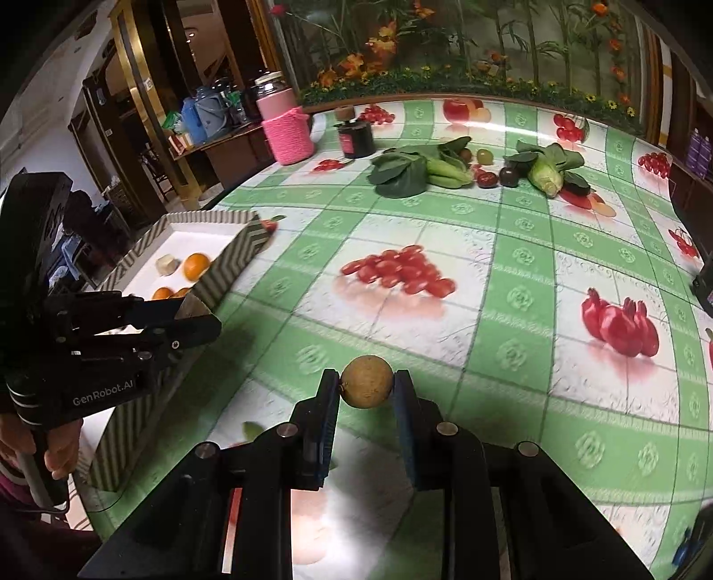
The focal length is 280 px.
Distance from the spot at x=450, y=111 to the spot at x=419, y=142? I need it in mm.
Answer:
A string stretched from the spot at x=419, y=142 to the spot at x=450, y=111 would measure 95 millimetres.
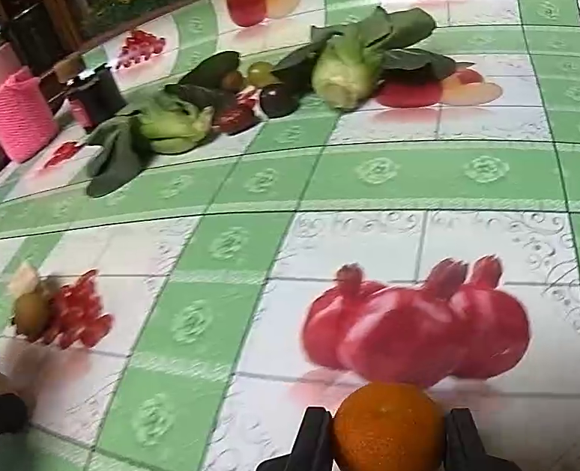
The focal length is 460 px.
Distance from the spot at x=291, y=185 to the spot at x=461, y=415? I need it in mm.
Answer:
A string stretched from the spot at x=461, y=415 to the spot at x=291, y=185 would measure 180 millimetres.
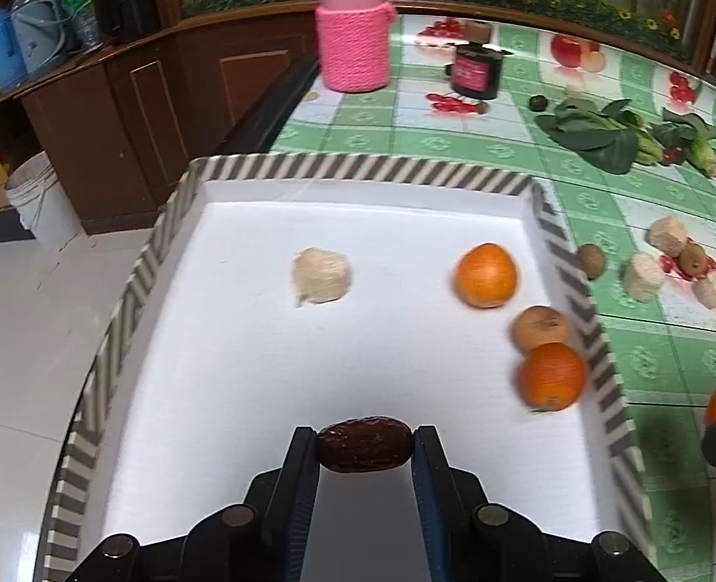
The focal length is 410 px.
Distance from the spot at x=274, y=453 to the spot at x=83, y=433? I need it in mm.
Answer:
A string stretched from the spot at x=83, y=433 to the spot at x=274, y=453 would measure 82 millimetres.
